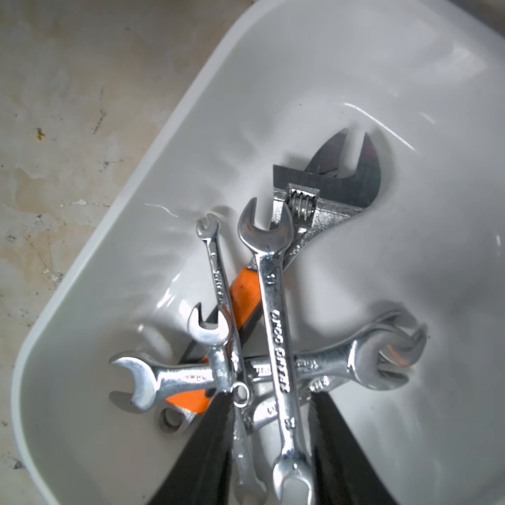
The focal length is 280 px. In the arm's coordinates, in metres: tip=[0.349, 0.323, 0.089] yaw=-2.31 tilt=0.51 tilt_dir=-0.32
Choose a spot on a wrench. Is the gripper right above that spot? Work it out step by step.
Wrench: at (269, 243)
Where the gripper would land: (277, 357)
Gap right in the picture ≈ -0.005 m
Gap up in the picture ≈ 0.055 m
Picture right, in the arm's axes = (cos(yaw), sin(yaw)) = (cos(-2.31), sin(-2.31)) = (-0.674, -0.739)
Picture up, in the arm's axes = (-sin(yaw), cos(yaw)) = (0.739, -0.674)
Move = gap right * picture right + gap up * picture up = -0.005 * (-0.674, -0.739) + 0.055 * (0.739, -0.674) = (0.044, -0.033) m
New position = tip + move = (0.349, 0.323) + (0.044, -0.033) = (0.393, 0.290) m
Distance to move = sqrt(0.044^2 + (-0.033)^2) = 0.055 m
Lined up (within 0.02 m)? 0.055 >= 0.02, so no
